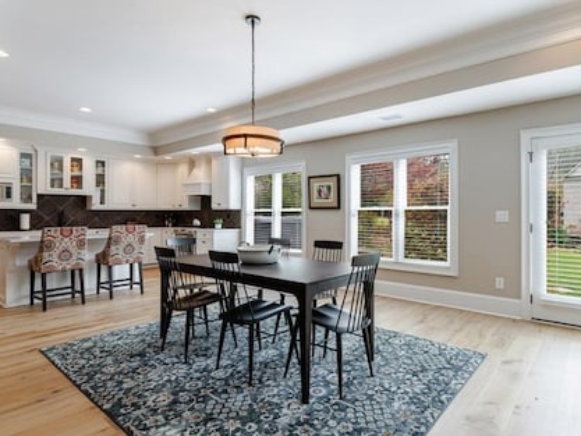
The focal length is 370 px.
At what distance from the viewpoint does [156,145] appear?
7.49 meters

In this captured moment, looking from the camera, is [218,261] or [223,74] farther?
[223,74]

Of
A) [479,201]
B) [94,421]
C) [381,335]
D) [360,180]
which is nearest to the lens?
[94,421]

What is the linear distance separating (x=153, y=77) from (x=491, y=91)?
12.0 feet

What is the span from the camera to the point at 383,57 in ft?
12.0

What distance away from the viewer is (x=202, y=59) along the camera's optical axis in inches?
149

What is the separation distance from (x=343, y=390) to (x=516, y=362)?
4.79 feet

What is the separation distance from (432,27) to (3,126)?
20.4 ft

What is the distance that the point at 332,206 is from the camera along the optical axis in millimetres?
5656

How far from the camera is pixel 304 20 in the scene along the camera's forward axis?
298 cm

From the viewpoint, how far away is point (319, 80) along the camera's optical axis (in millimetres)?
4301

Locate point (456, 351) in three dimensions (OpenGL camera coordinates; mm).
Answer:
(1390, -1115, -2996)

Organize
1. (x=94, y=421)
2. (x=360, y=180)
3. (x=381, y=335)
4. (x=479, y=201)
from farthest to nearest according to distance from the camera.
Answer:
(x=360, y=180) > (x=479, y=201) > (x=381, y=335) > (x=94, y=421)

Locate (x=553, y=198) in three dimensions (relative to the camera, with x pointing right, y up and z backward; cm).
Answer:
(276, 21, -368)

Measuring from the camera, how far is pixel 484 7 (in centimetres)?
270

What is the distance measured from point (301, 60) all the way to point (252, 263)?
216 cm

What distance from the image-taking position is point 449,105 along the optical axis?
3.86 m

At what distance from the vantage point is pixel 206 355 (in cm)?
308

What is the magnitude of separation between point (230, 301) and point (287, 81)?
109 inches

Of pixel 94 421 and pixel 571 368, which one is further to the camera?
pixel 571 368

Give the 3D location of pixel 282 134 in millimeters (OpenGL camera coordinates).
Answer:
(-105, 1204, -5284)

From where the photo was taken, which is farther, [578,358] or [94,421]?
[578,358]

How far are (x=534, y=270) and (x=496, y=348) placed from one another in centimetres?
126
